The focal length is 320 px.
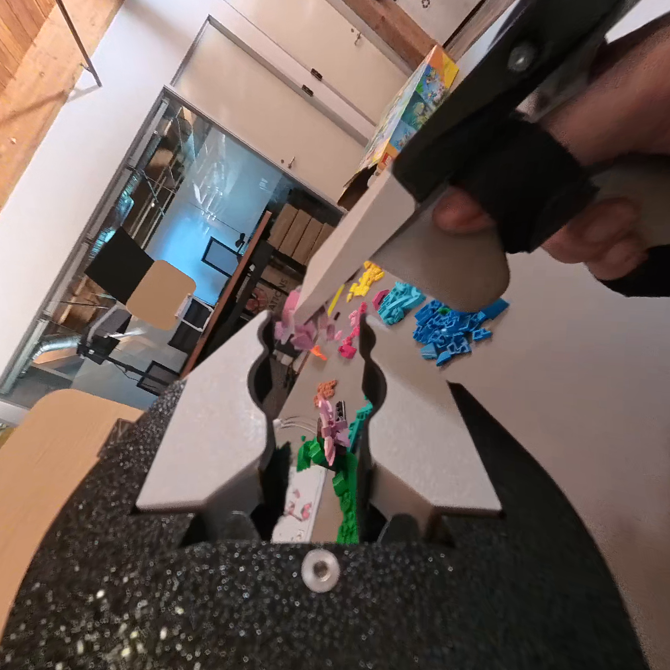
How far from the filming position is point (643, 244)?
121mm

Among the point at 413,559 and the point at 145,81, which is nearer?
the point at 413,559

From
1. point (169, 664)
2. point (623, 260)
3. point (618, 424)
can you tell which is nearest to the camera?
point (169, 664)

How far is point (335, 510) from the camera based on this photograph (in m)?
0.301

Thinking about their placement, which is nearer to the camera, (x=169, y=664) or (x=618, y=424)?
(x=169, y=664)

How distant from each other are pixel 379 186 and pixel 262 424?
7.9 centimetres

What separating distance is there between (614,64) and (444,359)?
0.200 m

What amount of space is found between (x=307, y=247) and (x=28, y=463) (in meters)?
3.953

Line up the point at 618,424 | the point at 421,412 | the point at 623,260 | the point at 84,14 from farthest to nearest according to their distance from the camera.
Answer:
the point at 84,14 → the point at 618,424 → the point at 623,260 → the point at 421,412

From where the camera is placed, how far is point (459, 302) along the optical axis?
12.0 cm

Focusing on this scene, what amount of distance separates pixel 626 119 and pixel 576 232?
1.50 inches

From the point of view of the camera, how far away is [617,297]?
0.608 feet

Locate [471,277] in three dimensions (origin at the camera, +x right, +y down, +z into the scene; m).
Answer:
(0.047, -0.020, 0.117)

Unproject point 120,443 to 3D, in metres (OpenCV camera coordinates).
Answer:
(-0.050, 0.025, 0.071)

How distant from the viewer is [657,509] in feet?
0.431

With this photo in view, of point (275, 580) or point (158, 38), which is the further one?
point (158, 38)

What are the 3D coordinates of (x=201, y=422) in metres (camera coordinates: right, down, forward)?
(-0.034, 0.022, 0.077)

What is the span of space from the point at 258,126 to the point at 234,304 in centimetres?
304.5

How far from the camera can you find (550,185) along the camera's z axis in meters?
0.094

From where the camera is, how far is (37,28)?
296.3 cm

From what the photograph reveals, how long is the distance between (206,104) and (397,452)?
469.5cm

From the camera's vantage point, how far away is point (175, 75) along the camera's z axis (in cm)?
349.9

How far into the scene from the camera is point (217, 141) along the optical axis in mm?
3813
